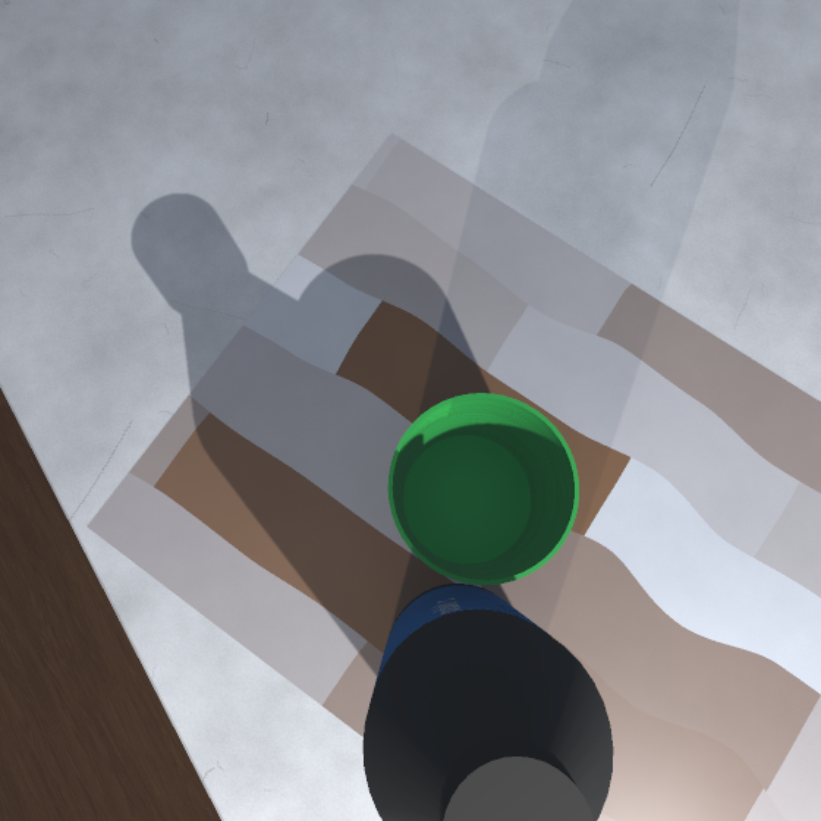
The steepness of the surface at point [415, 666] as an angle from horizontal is 60°.
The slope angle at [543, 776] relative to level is 0°.
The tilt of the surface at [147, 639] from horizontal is 0°.
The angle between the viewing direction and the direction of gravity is 11°.
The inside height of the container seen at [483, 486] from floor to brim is 3.2 inches.
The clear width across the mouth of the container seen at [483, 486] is 2.7 inches.
